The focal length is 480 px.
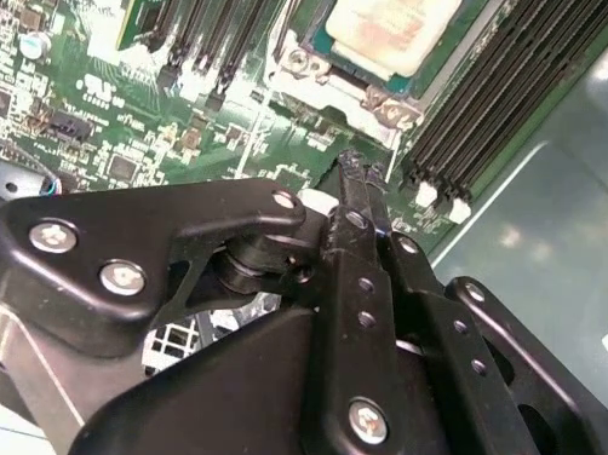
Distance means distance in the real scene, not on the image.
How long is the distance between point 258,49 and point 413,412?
163 mm

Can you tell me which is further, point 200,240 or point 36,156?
point 36,156

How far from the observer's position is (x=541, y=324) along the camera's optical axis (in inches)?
7.10

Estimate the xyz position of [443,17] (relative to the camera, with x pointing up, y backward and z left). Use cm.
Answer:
(8.2, -18.4, -5.5)

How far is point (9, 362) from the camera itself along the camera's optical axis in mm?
71

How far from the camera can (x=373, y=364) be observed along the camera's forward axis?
73 mm

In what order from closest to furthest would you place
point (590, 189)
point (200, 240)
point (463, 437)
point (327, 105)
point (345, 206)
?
point (463, 437), point (200, 240), point (345, 206), point (590, 189), point (327, 105)

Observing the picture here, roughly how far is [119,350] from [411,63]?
16.6 centimetres

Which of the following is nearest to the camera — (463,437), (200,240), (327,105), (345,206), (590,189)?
(463,437)

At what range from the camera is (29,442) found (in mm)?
220

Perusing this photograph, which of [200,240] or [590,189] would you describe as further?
[590,189]

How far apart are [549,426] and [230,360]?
69 mm

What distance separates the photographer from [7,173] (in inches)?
9.63

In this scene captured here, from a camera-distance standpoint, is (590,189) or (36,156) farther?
(36,156)

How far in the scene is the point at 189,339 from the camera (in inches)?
9.87

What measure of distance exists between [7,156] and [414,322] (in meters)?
0.211

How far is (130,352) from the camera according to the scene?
7.2 cm

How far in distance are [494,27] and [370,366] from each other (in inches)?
6.83

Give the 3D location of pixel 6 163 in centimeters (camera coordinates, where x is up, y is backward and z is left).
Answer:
(3.2, -24.0, 14.8)

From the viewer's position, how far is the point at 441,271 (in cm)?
25.2

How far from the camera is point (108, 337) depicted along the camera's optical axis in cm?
6.7

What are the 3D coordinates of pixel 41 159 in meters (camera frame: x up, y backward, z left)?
(0.032, -0.227, 0.123)
